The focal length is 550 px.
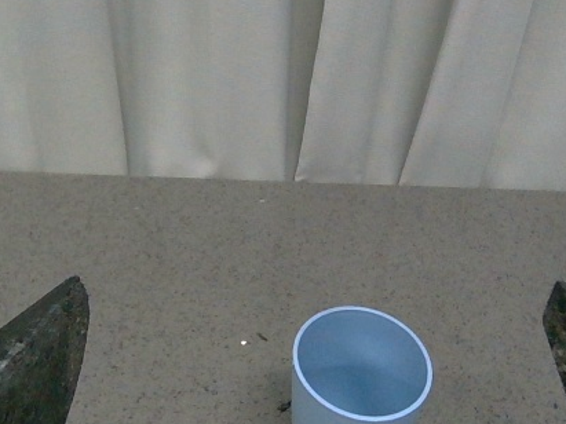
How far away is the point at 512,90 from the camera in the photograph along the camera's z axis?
61.4 centimetres

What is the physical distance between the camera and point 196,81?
0.59 metres

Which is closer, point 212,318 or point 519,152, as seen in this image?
point 212,318

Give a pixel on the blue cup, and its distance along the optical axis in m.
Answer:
[358,402], 0.382 m

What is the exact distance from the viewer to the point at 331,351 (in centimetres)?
36.1

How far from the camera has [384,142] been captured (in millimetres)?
643

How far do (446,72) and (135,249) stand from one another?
1.201 ft

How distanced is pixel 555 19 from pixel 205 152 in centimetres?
39.9

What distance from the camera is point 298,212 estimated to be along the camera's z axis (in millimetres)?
610

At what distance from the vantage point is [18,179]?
623 mm

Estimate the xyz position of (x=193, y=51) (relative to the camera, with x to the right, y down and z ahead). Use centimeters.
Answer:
(-9.5, -17.0, 57.5)

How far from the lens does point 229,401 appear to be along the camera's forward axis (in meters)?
0.41

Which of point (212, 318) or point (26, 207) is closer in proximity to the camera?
point (212, 318)

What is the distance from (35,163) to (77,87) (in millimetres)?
117

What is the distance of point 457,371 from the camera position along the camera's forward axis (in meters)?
0.45

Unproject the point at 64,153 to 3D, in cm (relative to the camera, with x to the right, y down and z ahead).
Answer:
(-25.6, -6.8, 62.9)

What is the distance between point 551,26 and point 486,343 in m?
0.34
